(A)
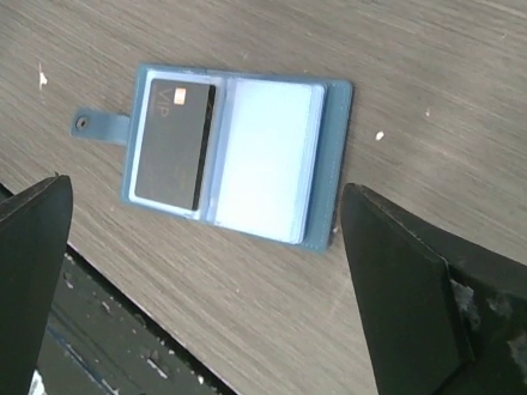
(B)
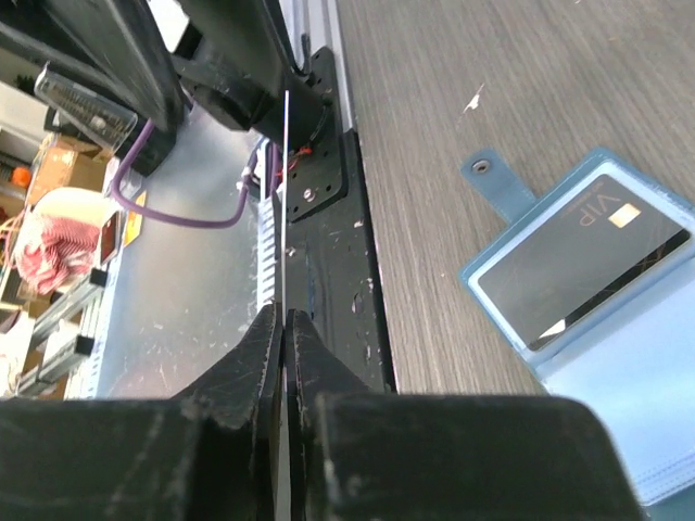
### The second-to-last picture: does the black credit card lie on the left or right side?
left

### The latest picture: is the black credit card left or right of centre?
right

